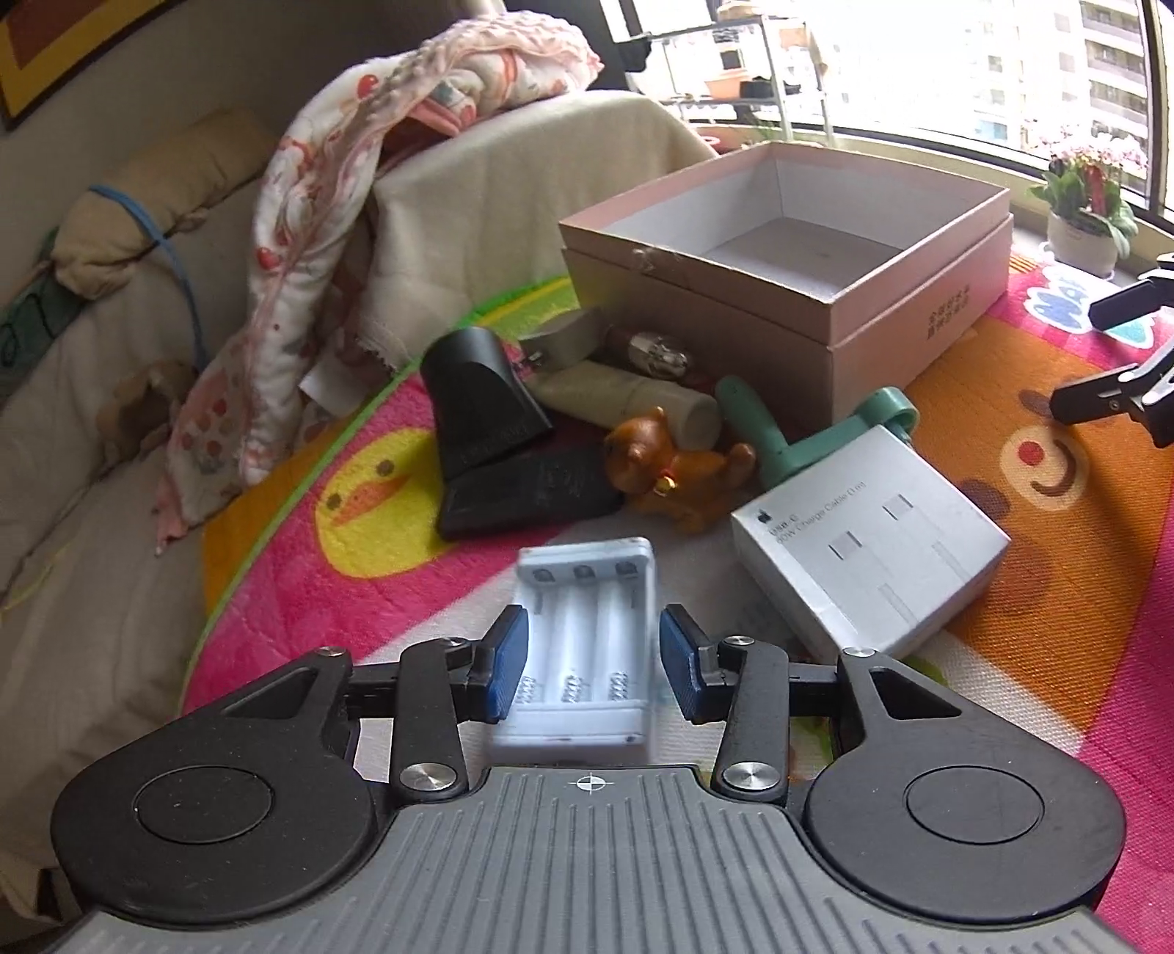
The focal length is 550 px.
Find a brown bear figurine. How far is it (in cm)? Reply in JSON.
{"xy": [687, 485], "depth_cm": 19.4}
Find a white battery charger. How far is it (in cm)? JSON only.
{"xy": [580, 707], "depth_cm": 13.5}
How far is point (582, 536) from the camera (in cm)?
21.8
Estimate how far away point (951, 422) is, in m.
0.20
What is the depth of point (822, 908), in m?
0.04
